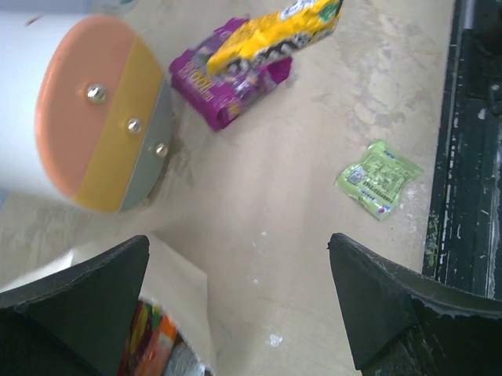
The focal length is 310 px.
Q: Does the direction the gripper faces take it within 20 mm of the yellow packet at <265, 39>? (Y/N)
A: N
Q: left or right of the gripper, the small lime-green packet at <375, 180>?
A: right
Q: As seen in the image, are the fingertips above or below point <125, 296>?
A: above
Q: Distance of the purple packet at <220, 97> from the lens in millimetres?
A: 471
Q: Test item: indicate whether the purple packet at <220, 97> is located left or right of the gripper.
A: left
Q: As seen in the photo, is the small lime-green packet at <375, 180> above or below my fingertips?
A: above
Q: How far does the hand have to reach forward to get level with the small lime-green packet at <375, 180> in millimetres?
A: 235
